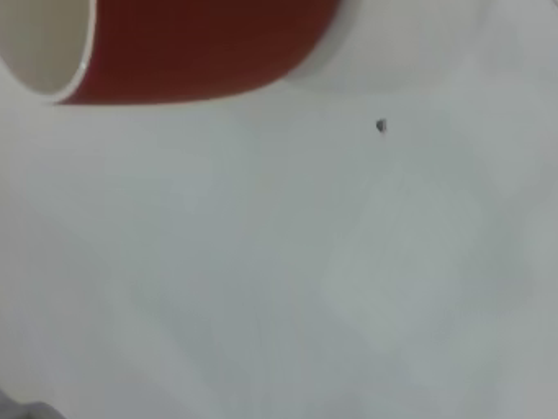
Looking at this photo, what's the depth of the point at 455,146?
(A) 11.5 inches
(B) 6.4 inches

(A) 11.5 inches

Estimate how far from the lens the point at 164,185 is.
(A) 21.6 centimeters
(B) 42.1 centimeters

(B) 42.1 centimeters

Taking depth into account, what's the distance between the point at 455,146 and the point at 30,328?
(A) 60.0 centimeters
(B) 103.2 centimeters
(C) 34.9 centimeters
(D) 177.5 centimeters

(C) 34.9 centimeters

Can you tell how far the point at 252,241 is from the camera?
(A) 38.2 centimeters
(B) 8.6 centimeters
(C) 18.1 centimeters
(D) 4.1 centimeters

(A) 38.2 centimeters

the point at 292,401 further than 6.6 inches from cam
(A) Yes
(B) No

(A) Yes

